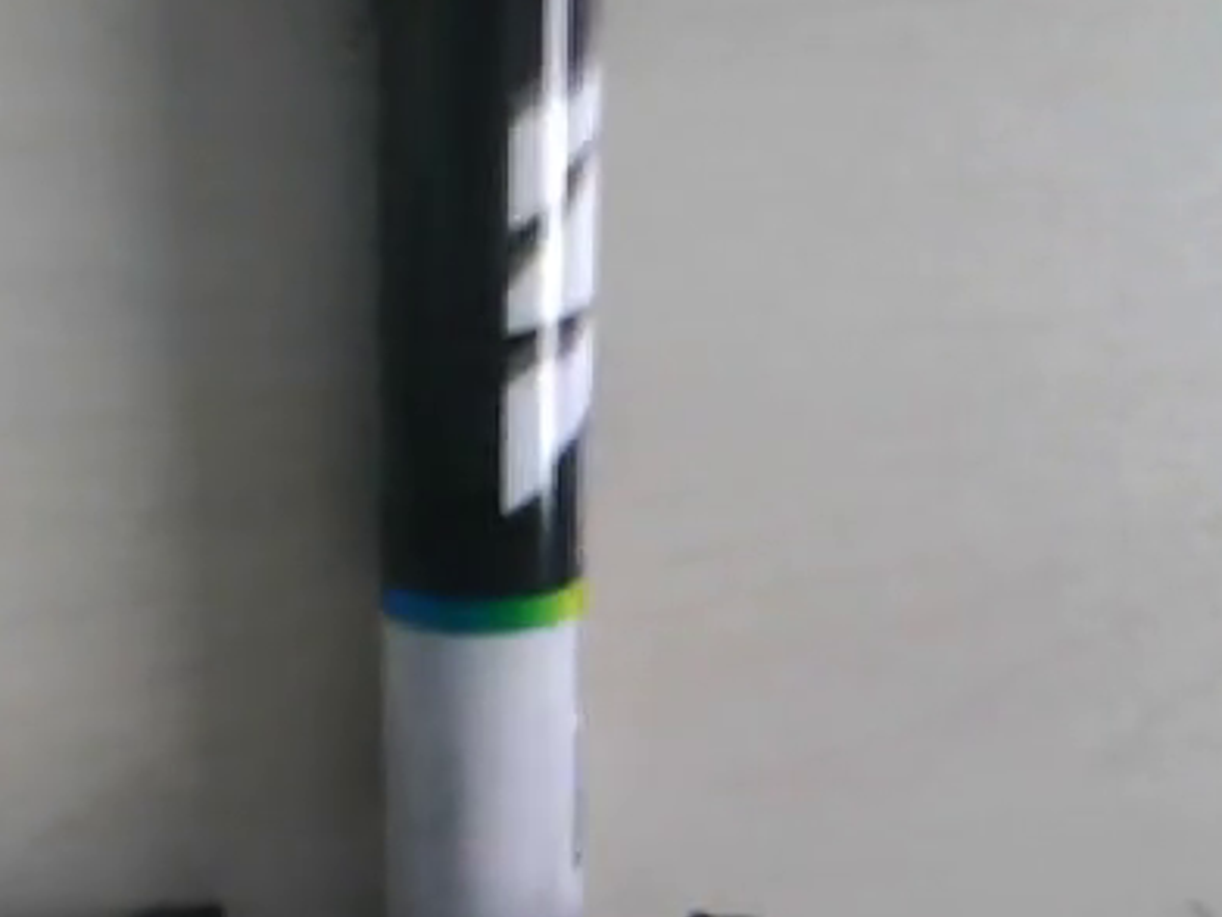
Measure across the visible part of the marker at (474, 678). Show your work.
True span ≈ 1.4 cm
Opposite edges: (386, 680), (579, 677)
Span in pixels = √((579 − 386)² + (680 − 677)²) = 193 px
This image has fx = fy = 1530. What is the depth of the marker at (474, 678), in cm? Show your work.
Distance from the camera = focal length × true span ÷ span in pixels = 1530 × 1.4 ÷ 193 = 11.1 cm
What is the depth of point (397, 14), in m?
0.096
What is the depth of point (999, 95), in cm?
11.4
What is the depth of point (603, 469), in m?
0.117
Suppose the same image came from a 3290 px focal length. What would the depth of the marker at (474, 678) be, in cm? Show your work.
Distance from the camera = focal length × true span ÷ span in pixels = 3290 × 1.4 ÷ 193 = 23.9 cm
